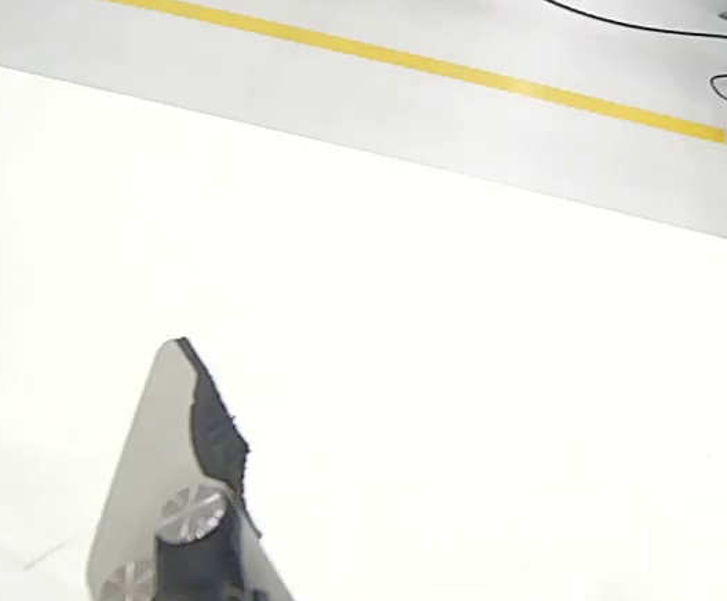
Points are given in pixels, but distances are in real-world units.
<question>dist pixel (234,589) to pixel (47,386)?</question>
<answer>Just about 26.9 cm.</answer>
<question>Which is farther away in this picture, pixel (234,589) or pixel (460,25)?</question>
<answer>It's pixel (460,25).</answer>
<question>What is the distance between pixel (336,382) and pixel (616,439), measured point to point?</question>
<answer>Around 13.8 cm.</answer>
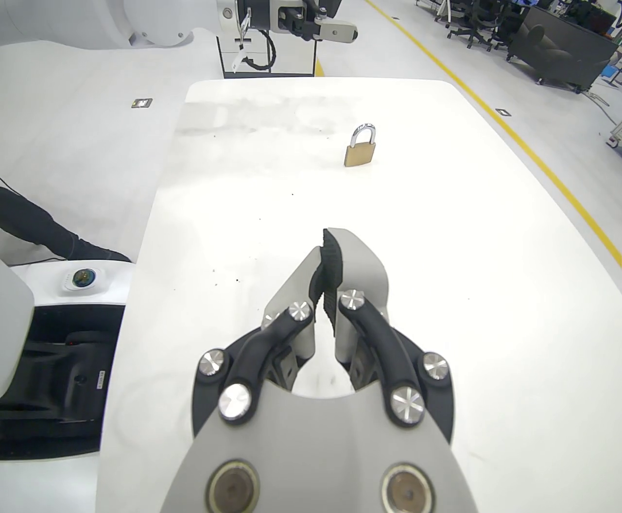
<question>dist pixel (372,277) to pixel (128,223)?</question>
<answer>Just about 141.3 cm.</answer>
<question>Which is farther away in this picture, pixel (248,179) or pixel (372,277)?</question>
<answer>It's pixel (248,179).</answer>
<question>What is the distance between pixel (523,26) and pixel (423,245), measured point to point?</question>
<answer>Around 433.1 cm.</answer>
